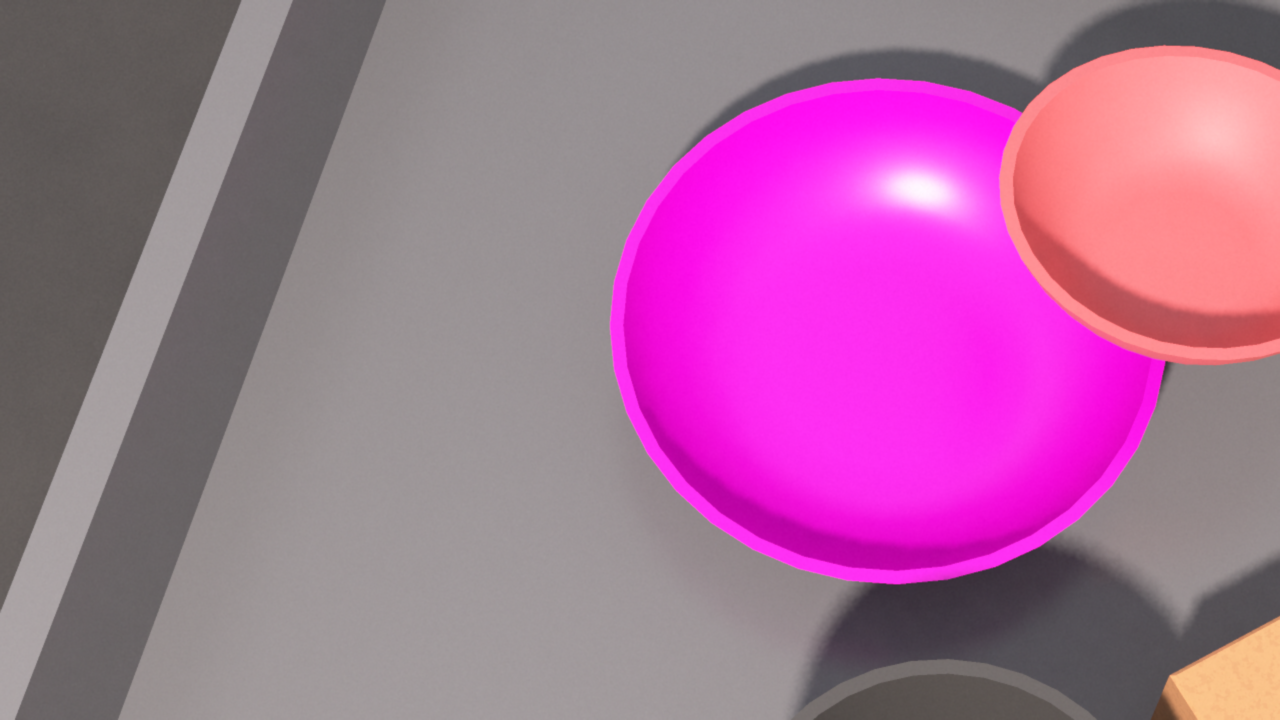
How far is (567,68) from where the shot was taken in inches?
29.92

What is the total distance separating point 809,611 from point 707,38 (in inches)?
5.91

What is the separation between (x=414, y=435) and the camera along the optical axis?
0.722 meters

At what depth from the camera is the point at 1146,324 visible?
687mm

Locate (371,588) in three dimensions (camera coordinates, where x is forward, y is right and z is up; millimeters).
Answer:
(706, -61, -52)

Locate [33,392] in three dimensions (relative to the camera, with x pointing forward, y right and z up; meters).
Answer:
(0.731, -0.143, -0.008)

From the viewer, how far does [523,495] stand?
0.715m

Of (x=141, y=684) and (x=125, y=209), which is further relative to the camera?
(x=125, y=209)

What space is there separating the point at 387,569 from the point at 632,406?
0.226ft

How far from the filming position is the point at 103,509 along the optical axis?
0.644 metres

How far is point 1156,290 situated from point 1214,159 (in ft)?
0.127

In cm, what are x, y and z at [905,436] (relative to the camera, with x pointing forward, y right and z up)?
(71.4, 6.1, -1.8)

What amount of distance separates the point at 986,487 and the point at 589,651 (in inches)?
3.84

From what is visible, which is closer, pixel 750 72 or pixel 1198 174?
pixel 1198 174

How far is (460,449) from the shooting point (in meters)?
0.720

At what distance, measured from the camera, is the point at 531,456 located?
2.358 feet

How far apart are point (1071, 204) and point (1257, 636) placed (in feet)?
0.370

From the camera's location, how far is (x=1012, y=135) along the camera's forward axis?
2.261 feet

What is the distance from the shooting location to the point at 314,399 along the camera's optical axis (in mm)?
726

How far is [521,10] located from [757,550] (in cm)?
16.5
